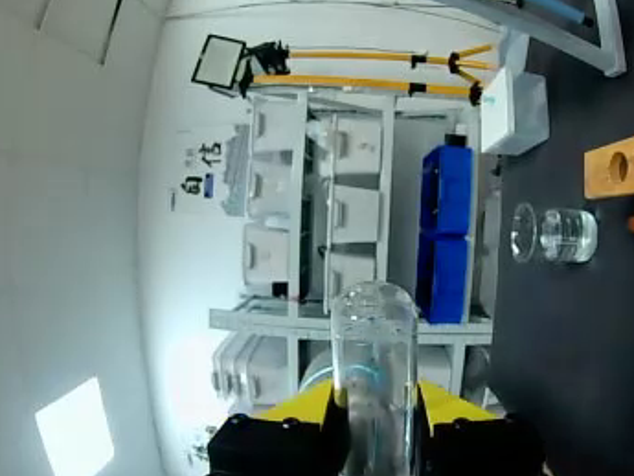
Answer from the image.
The distance between the lens and the spot at (85, 41) is 1.74 m.
The nearer to the camera, of the spot at (414, 114) and the spot at (223, 65), is the spot at (223, 65).
The distance separating the spot at (414, 114) and the spot at (223, 65) is roughly 1.13 m.
The spot at (362, 267) has a depth from the camera of 1.80 m.
Between the spot at (524, 250) and the spot at (177, 85), the greater distance from the camera belongs to the spot at (177, 85).
Along the camera's viewing axis, the spot at (160, 118) is 2.50 m out.
A straight line from the spot at (177, 85) to the spot at (85, 41) would be 0.83 m long.
